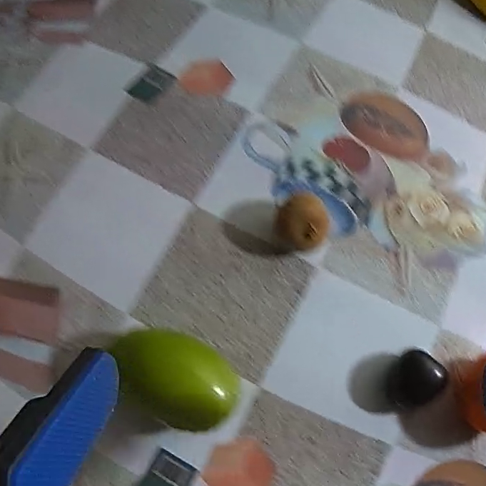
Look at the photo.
If a robot told to pick up whichever of the green fruit at (175, 375) or the small brown fruit at (302, 218) is on the left grabbed the wrong one, which did it grab?
the small brown fruit
If the small brown fruit at (302, 218) stays put and the green fruit at (175, 375) is nudged so they separate, which way is the green fruit at (175, 375) nudged, right or left, as the camera sees it?
left
